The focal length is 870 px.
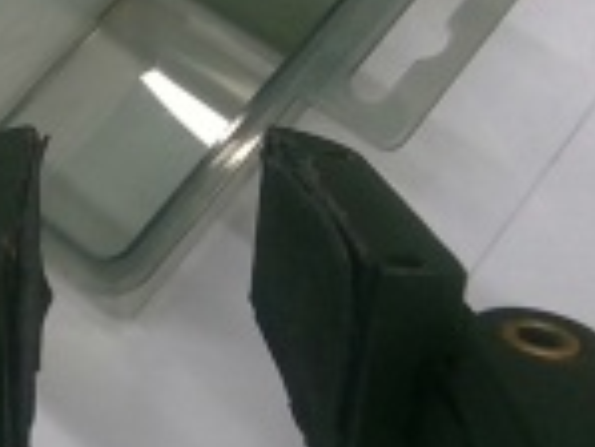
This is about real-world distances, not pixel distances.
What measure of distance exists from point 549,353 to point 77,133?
12.1 centimetres

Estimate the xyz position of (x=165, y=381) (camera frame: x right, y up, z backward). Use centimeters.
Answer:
(-2.4, -2.8, -15.7)

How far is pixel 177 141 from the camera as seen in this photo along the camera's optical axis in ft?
0.562

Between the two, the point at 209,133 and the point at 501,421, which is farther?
the point at 209,133

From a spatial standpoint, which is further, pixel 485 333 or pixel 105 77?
pixel 105 77

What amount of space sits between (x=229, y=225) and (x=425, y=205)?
3.7cm

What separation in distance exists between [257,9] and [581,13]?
6.8cm

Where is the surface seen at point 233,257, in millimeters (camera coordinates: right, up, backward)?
(-12, -6, -166)

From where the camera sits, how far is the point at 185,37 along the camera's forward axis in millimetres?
179

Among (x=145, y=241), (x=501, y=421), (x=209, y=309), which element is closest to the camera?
(x=501, y=421)

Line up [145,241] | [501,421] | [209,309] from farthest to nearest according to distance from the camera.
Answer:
1. [209,309]
2. [145,241]
3. [501,421]

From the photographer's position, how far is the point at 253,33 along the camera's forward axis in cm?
17.8

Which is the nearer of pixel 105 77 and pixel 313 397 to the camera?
pixel 313 397

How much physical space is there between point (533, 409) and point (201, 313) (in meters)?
0.105

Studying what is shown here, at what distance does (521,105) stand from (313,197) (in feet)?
0.375

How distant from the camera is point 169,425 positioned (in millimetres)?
154

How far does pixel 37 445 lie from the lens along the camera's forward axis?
15.0 cm

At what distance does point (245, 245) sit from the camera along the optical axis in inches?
6.59

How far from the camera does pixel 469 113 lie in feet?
0.598

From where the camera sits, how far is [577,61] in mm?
189

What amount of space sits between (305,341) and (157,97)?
105mm

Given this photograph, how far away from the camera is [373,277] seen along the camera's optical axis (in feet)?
0.228

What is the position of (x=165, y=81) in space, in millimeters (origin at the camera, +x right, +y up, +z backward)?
(-27, 29, -175)
